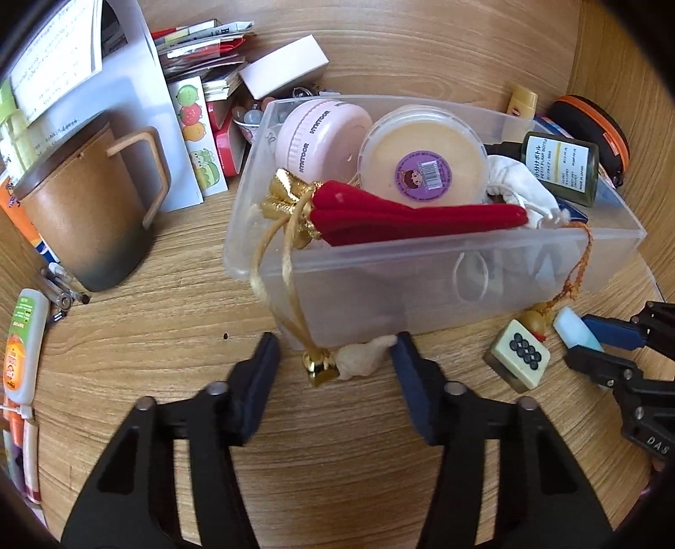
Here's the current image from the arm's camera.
1. Roughly how far is the gold bell @ x=319, y=368 from point x=176, y=386 in the actual scene?
a: 9.7 centimeters
b: 3.9 centimeters
c: 6.1 centimeters
a
2. Please determine whether the small cream shell @ x=365, y=359 is closer to the camera than the white box @ x=283, y=72.
a: No
b: Yes
b
3. How much distance separates the camera from the gold bell @ x=319, y=368?
a: 23.2 centimeters
b: 6.7 centimeters
c: 12.5 centimeters
d: 3.6 centimeters
b
